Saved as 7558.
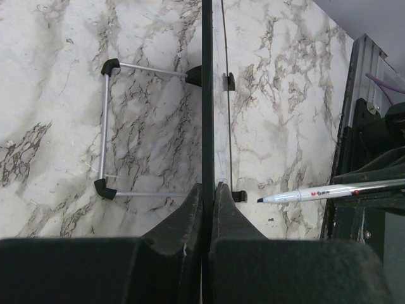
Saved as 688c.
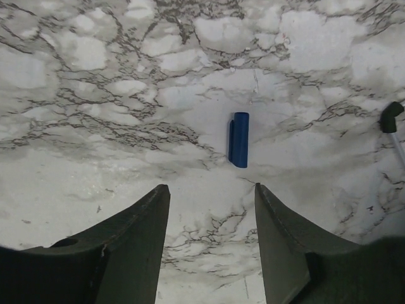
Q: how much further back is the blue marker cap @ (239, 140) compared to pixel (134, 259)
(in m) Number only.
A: 0.114
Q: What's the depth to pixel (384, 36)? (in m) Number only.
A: 0.191
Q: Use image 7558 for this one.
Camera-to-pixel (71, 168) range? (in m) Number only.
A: 0.280
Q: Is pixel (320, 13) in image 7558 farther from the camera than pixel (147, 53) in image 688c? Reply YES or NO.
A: YES
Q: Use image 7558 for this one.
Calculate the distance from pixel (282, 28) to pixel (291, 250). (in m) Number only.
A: 0.558
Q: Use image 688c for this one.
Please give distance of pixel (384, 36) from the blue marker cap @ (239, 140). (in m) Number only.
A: 0.132
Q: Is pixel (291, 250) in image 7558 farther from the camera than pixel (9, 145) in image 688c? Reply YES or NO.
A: NO
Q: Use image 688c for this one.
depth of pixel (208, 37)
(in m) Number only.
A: 0.186
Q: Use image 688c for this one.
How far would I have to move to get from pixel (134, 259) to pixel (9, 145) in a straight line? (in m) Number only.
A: 0.166
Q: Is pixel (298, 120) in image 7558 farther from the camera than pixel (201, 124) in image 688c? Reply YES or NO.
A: YES
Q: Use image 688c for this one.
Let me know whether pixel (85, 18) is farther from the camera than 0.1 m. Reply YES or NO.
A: YES
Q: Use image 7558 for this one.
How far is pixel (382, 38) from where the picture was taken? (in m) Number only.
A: 0.638
